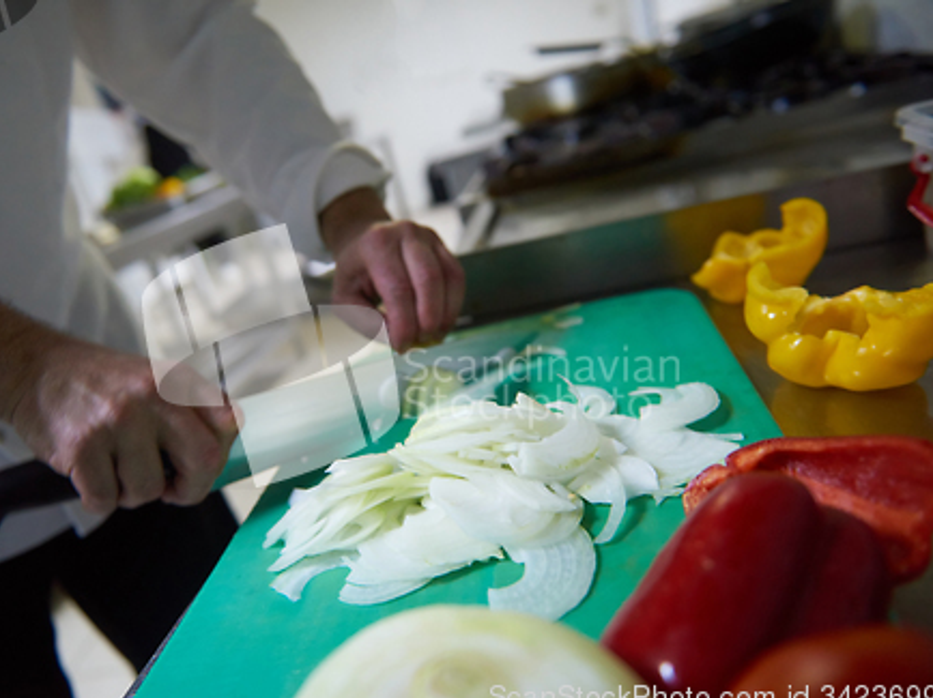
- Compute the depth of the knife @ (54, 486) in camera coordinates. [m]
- 0.429 meters
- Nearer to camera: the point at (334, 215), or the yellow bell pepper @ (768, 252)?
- The yellow bell pepper @ (768, 252)
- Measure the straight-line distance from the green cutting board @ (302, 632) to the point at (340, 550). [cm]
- 4.9 centimeters
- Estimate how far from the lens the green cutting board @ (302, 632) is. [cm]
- 35.7 centimeters
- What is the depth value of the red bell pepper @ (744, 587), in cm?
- 23.8 centimeters
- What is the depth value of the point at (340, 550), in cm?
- 39.5 centimeters
